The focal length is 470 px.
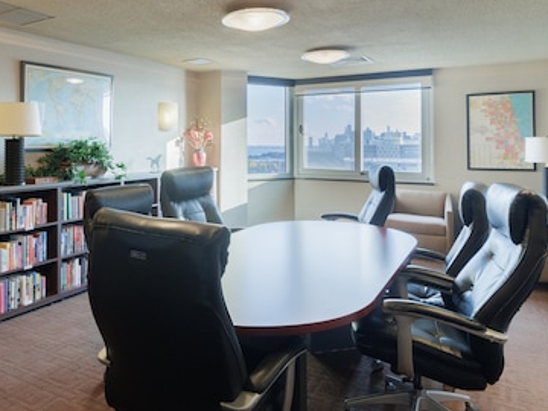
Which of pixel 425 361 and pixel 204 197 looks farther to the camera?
pixel 204 197

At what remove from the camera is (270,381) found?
153 centimetres

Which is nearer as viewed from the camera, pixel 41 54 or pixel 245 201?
pixel 41 54

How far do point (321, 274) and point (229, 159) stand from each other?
427 cm

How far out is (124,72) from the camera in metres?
5.07

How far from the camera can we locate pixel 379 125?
699cm

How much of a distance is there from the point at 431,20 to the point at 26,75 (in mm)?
3464

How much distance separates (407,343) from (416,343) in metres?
0.09

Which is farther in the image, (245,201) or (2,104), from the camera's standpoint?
(245,201)

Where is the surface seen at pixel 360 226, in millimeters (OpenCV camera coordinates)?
(652, 154, 3906)

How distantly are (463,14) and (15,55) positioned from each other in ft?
12.2

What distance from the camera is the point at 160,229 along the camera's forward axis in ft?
4.31

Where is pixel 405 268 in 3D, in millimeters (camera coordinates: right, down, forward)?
(676, 329, 2673)

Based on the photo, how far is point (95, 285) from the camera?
145 cm

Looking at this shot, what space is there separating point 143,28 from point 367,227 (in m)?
2.47

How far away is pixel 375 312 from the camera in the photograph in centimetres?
251

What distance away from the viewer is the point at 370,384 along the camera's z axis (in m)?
2.87

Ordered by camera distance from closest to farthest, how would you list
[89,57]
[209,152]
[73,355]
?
[73,355], [89,57], [209,152]

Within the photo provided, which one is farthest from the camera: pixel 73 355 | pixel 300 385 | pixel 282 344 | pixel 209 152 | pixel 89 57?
pixel 209 152

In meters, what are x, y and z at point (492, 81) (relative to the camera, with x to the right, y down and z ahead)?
(2.69, -1.57, 6.38)

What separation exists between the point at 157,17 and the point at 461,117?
4.47 metres

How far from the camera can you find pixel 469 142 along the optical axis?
6.53 meters

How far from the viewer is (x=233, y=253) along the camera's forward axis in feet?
9.07
